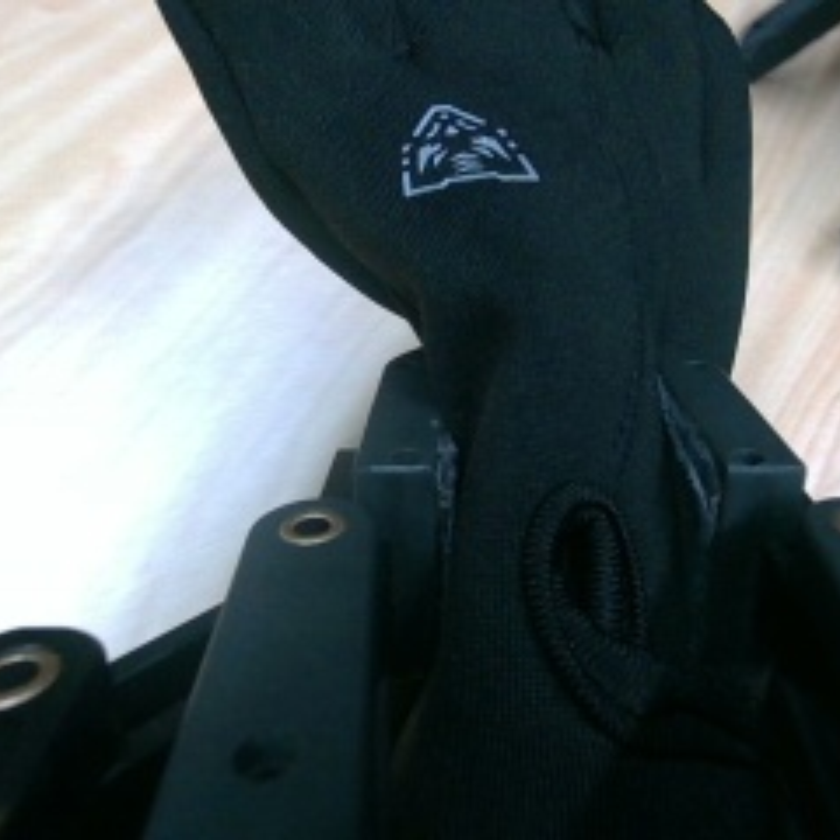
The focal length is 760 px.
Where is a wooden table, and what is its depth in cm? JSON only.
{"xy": [15, 264], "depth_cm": 21.4}
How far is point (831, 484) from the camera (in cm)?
22.8
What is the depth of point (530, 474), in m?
0.087
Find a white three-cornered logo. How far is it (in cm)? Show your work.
Position in the image: (467, 148)
Endpoints: (404, 154), (515, 141)
Size in pixels = √((515 − 404)² + (154 − 141)²) = 112 px
Actual size ≈ 1.5 cm
Distance = focal length × actual size ÷ size in pixels = 760 × 1.5 ÷ 112 = 10.2 cm
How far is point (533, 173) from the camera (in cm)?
10.1
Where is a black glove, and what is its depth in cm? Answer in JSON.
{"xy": [523, 264], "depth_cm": 9.7}
